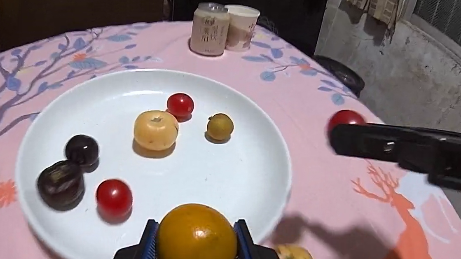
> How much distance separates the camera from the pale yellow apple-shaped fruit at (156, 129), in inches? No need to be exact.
Approx. 9 inches
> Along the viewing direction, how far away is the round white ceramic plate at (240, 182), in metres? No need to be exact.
Approx. 0.24 metres
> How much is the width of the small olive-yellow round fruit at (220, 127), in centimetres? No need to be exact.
Approx. 3 centimetres
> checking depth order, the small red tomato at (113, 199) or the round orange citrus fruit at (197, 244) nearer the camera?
The round orange citrus fruit
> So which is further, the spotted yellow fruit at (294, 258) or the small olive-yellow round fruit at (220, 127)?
The small olive-yellow round fruit
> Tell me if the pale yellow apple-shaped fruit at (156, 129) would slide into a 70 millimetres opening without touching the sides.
Yes
